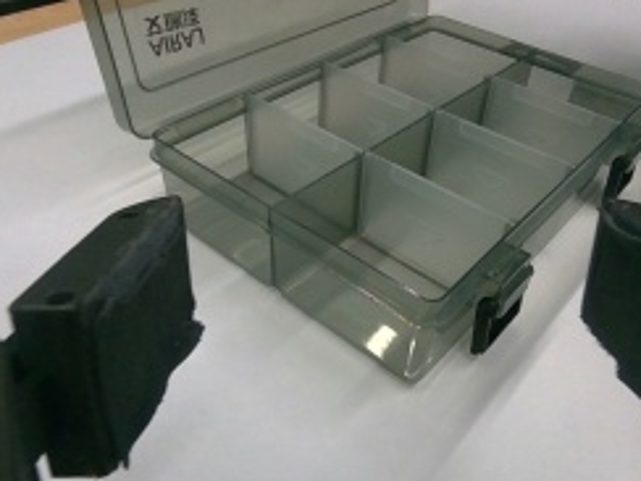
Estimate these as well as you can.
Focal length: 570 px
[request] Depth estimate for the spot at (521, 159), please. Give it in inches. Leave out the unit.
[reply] 8.8
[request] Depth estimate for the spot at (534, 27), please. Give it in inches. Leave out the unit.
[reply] 17.3
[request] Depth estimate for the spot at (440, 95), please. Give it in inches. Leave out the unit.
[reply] 11.5
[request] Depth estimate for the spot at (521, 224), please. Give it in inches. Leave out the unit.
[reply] 7.2
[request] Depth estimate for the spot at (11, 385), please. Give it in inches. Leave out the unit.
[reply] 2.7
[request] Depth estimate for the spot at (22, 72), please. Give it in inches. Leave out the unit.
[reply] 13.6
